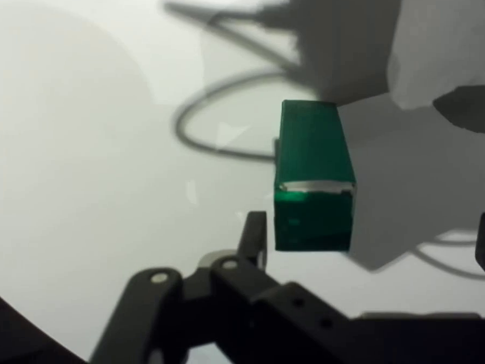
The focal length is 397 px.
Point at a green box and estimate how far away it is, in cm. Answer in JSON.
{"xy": [314, 148], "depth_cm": 18.9}
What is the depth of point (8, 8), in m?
0.232
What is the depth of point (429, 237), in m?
0.316
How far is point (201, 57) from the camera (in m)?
0.246
